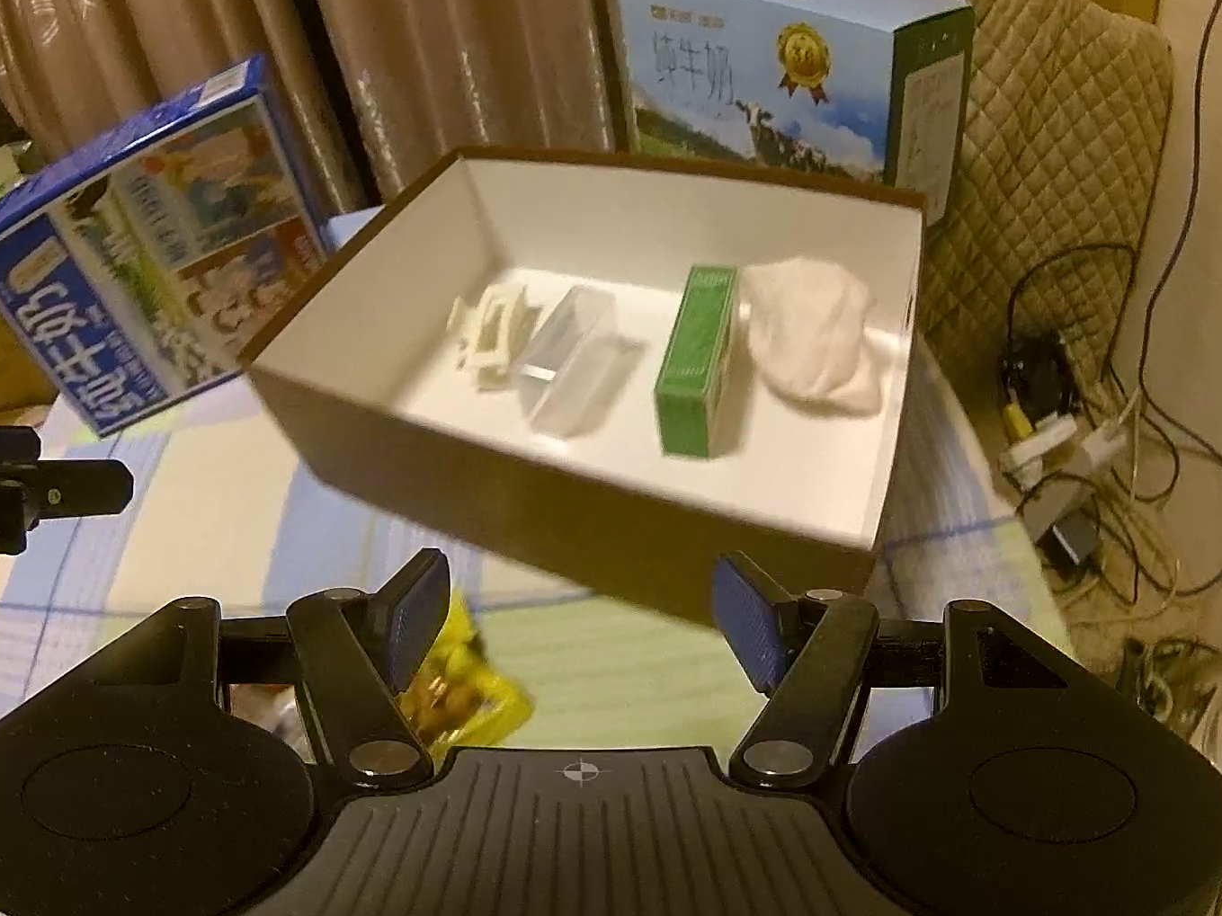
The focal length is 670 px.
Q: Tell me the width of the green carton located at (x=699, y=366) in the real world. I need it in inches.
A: ~1.5in.
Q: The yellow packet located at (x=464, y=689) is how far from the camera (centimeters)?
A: ~31.1cm.
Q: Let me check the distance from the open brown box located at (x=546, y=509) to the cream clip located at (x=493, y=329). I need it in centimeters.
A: ~21.4cm.
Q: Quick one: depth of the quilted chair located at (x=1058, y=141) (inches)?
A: ~21.7in.
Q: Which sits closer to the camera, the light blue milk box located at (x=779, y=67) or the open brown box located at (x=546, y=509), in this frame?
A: The open brown box.
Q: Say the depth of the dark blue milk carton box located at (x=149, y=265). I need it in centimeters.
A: ~42.6cm.
